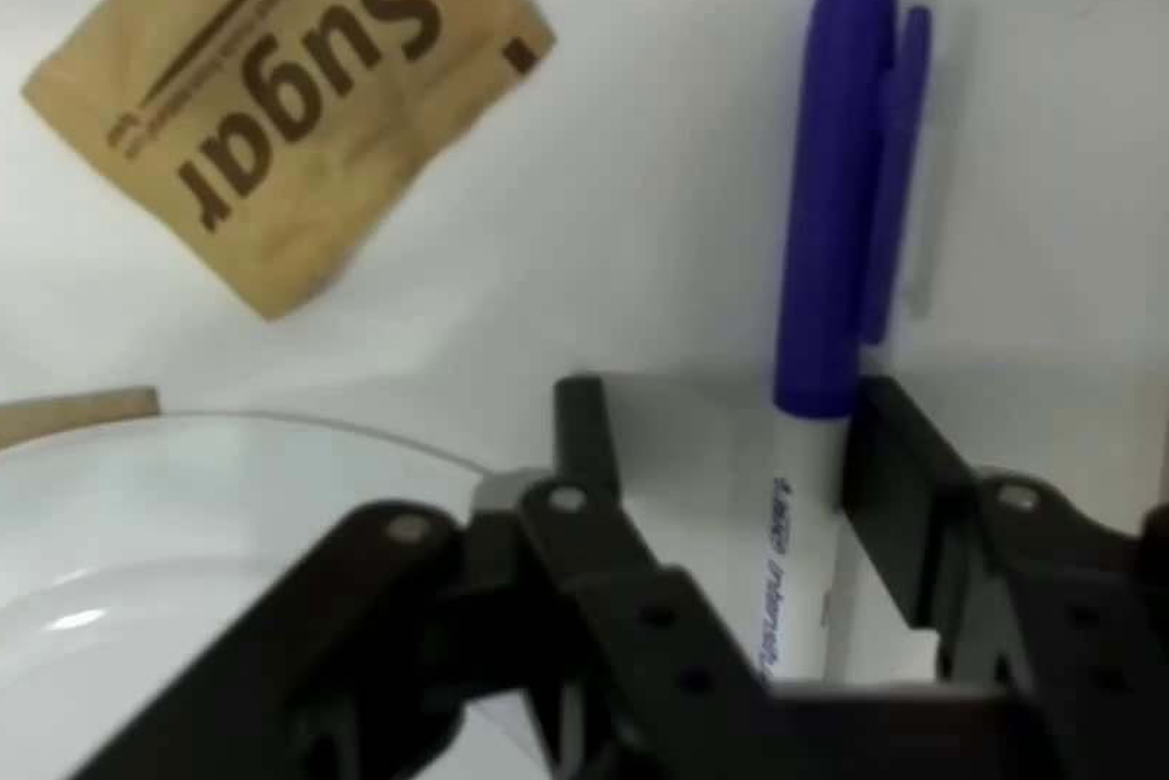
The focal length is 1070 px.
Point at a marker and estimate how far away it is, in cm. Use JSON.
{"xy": [862, 70], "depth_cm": 14.4}
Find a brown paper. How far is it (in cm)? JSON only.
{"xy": [314, 34], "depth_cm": 14.9}
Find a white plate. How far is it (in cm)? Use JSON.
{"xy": [23, 598], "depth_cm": 18.2}
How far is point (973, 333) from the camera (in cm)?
16.4
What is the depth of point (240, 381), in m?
0.170
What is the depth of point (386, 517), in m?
0.119
